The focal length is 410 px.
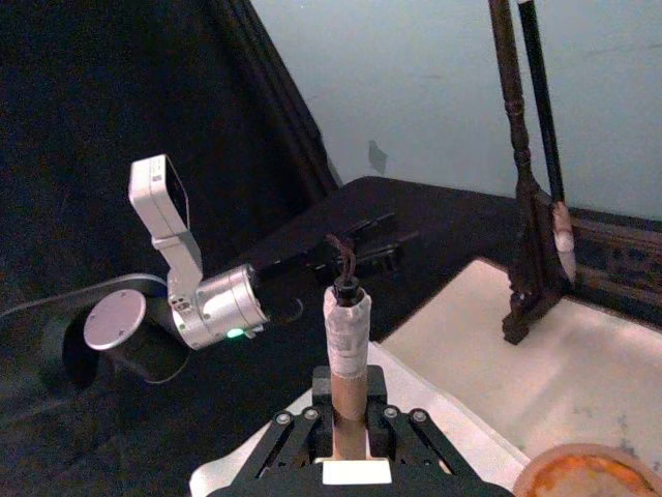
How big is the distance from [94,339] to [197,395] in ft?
0.688

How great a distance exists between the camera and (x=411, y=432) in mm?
127

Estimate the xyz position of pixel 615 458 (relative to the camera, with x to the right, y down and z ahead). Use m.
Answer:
(0.178, 0.130, 0.251)

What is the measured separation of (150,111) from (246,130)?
20.0cm

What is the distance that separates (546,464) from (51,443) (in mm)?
868

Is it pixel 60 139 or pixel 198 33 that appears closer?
pixel 60 139

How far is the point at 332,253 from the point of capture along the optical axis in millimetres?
367

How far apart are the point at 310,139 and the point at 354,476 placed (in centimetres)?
91.1

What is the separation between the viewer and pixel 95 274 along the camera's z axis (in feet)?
2.521

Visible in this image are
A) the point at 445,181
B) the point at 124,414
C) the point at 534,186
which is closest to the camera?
the point at 534,186

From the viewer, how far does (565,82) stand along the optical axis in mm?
424

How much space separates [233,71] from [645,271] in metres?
0.823

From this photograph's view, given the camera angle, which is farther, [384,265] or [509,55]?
[384,265]

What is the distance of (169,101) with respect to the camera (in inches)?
31.66

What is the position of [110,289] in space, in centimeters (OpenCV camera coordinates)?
(-20.4, 3.8, 37.9)

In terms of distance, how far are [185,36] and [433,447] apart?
89.3 centimetres

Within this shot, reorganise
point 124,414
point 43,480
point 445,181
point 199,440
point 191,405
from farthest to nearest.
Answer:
point 43,480, point 445,181, point 124,414, point 191,405, point 199,440

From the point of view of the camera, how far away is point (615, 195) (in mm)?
453

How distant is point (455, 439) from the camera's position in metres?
0.311

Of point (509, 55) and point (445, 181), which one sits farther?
point (445, 181)

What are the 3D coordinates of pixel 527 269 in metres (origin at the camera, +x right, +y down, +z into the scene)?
(0.173, 0.018, 0.353)

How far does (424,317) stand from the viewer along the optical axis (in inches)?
17.60

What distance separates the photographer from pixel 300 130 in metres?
0.936
